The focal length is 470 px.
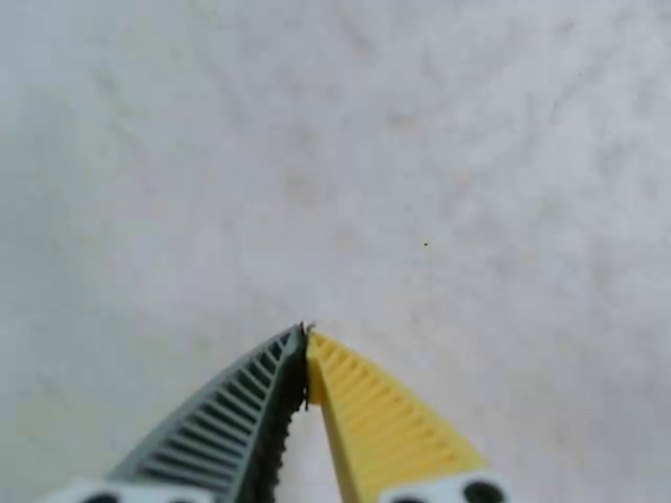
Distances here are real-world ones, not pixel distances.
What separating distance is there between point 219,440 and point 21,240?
0.107 meters

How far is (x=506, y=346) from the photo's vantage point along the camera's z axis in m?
0.141

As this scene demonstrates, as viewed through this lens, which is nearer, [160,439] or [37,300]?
[160,439]

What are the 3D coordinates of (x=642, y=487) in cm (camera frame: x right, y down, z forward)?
(8.6, 6.6, 13.2)

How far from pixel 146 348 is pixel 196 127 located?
72 mm

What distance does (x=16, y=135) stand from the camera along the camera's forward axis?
158 mm

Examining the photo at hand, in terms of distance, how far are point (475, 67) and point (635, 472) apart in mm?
132

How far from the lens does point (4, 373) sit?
0.142 meters

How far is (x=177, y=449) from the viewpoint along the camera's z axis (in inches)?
3.50

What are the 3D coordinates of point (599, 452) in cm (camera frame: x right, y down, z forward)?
(7.4, 5.7, 13.4)

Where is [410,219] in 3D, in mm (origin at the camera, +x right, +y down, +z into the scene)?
(23, -10, 149)

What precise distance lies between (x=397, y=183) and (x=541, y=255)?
0.049m

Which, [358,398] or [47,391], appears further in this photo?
[47,391]

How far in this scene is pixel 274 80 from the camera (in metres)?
0.159

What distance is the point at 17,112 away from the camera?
160 millimetres

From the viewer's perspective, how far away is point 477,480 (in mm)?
79

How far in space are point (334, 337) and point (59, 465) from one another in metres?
0.088

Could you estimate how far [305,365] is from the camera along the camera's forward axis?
0.123m

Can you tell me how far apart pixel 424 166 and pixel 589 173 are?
0.052 m

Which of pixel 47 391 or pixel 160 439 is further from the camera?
pixel 47 391

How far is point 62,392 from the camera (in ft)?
0.462
